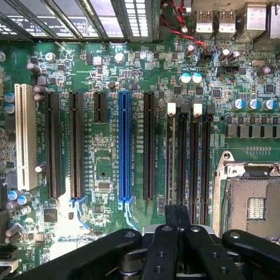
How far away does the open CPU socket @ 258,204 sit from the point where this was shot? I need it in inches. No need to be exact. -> 8 inches
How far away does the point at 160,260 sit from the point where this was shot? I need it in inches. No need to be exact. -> 3 inches
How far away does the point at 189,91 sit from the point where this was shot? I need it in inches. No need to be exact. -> 8 inches
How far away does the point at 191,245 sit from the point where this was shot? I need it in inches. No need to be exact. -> 4 inches
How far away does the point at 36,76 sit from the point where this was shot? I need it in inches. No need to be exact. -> 8 inches
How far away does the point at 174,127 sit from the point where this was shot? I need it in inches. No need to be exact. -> 7 inches
